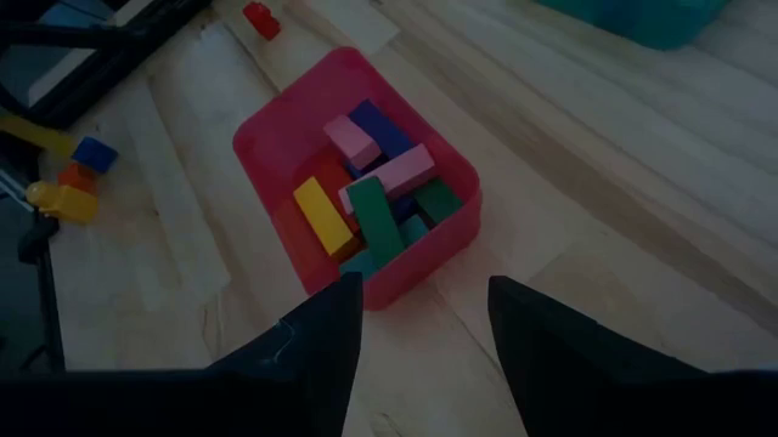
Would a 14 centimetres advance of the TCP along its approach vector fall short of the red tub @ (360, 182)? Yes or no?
yes
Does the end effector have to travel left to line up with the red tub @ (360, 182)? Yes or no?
yes
